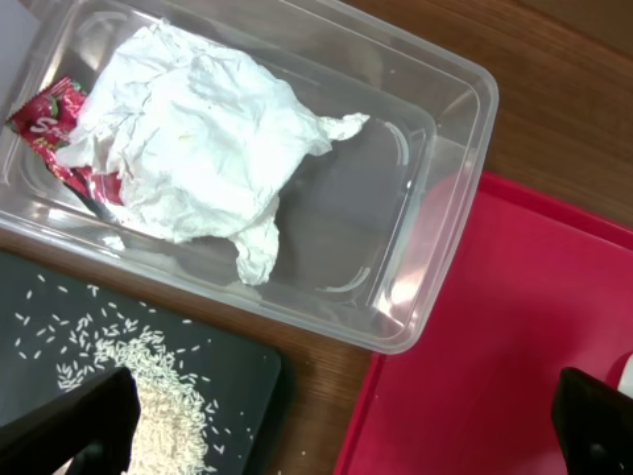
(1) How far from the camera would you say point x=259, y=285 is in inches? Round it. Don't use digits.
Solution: thirteen inches
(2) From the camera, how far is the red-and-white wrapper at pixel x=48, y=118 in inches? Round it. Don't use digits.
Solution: twelve inches
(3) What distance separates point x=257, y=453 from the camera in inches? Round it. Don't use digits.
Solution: thirteen inches
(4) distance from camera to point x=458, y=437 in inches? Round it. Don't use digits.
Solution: fourteen inches
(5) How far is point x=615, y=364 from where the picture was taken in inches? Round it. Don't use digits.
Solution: fourteen inches
